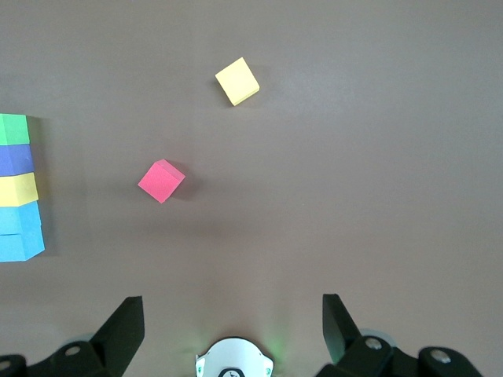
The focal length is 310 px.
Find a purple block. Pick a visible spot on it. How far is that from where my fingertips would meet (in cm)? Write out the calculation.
Where the fingertips would meet: pixel (233, 300), depth ≈ 16.4 cm
Purple block: pixel (16, 161), depth ≈ 60.9 cm
Ahead = object depth - fingertip depth = 60.9 - 16.4 = 44.5 cm
Right of the fingertips ≈ -46.8 cm
Down from the fingertips ≈ -11.7 cm
Straight-line distance = √(ahead² + right² + down²) = √(44.5² + (-46.8)² + (-11.7)²) = 65.6 cm
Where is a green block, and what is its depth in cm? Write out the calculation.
Pixel: (12, 125)
Edge pixels: (14, 115), (14, 144)
Apparent size = 144 - 115 = 29 px
Actual size ≈ 5.8 cm
Distance = focal length × actual size / apparent size = 310 × 5.8 / 29 = 62.0 cm
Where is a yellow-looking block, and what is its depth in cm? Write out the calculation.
Pixel: (236, 78)
Edge pixels: (228, 66), (248, 97)
Apparent size = √((248 - 228)² + (97 - 66)²) = 37 px
Actual size ≈ 6.7 cm
Distance = focal length × actual size / apparent size = 310 × 6.7 / 37 = 56.1 cm
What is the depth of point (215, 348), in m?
0.724
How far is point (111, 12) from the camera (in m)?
0.594
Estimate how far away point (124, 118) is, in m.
0.634
